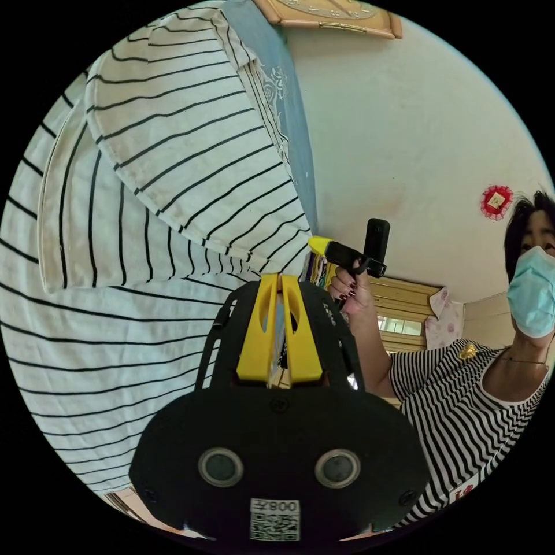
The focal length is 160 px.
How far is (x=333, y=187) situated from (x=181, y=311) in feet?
2.654

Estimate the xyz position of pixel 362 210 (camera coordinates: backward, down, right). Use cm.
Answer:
(-77.8, -39.6, 45.7)

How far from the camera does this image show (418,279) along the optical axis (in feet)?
4.517

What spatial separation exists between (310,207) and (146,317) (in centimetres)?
72.1

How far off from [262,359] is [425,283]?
2083 millimetres

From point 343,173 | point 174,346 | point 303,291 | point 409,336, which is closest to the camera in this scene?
point 303,291

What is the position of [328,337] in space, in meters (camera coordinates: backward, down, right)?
(-0.076, 0.027, 0.024)

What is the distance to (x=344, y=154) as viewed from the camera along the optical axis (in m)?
0.487

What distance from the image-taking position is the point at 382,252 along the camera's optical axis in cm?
26.9

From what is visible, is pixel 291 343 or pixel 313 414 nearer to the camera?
pixel 313 414

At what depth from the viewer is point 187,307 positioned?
14.9 cm

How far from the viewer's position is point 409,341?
50.95 inches

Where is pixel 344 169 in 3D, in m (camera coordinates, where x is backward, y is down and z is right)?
(-0.561, -0.480, 0.274)

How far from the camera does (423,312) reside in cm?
130.0

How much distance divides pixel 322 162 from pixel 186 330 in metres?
0.736

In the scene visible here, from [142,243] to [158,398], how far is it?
0.494 feet

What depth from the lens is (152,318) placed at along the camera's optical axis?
4.37 inches

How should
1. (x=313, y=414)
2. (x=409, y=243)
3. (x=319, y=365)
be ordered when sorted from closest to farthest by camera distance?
(x=313, y=414), (x=319, y=365), (x=409, y=243)

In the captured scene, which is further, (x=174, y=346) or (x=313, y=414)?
(x=174, y=346)

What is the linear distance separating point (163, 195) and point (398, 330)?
76.59 inches

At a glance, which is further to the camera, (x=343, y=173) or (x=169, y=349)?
(x=343, y=173)

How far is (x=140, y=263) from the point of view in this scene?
92mm

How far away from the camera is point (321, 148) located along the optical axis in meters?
0.489
